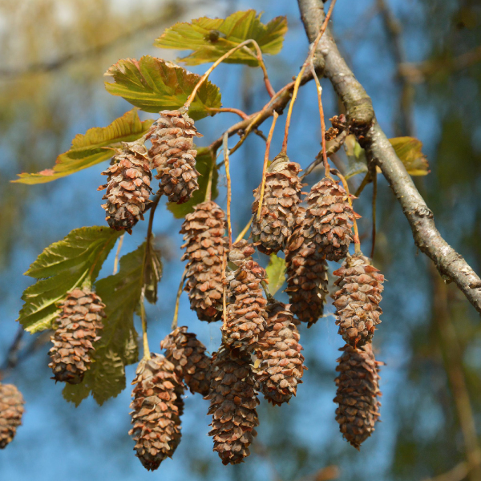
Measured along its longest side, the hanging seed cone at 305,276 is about 2.1 centimeters.
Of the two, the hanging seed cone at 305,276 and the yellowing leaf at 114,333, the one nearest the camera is the hanging seed cone.
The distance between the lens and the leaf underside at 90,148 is 16.8 centimeters.
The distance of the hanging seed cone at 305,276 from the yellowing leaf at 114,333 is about 5.2 centimeters.
